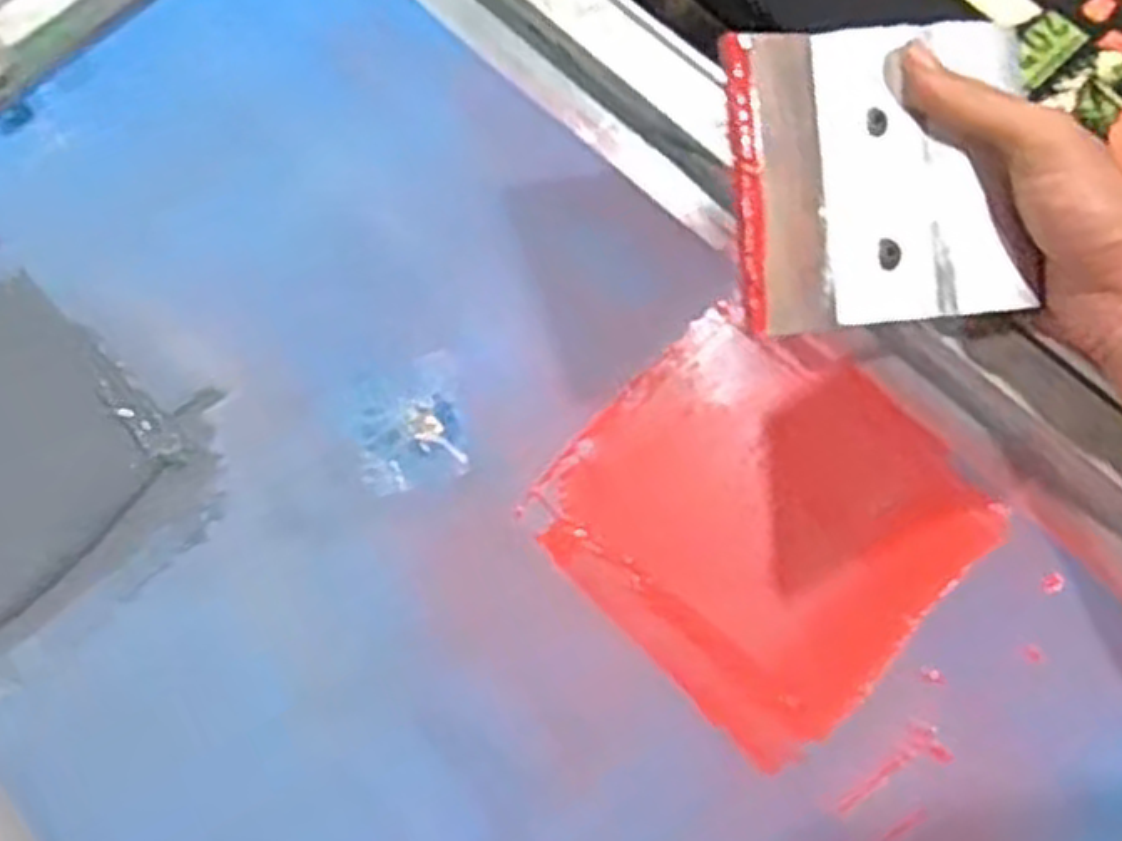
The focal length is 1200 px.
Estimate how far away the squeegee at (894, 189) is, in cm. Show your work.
Edges: (868, 28), (894, 325)
Actual span ≈ 11.2 cm
Span in pixels = sqrt((894 - 868)^2 + (325 - 28)^2) = 298 px
Depth = focal length * actual span / span in pixels = 1200 * 11.2 / 298 = 45.1 cm
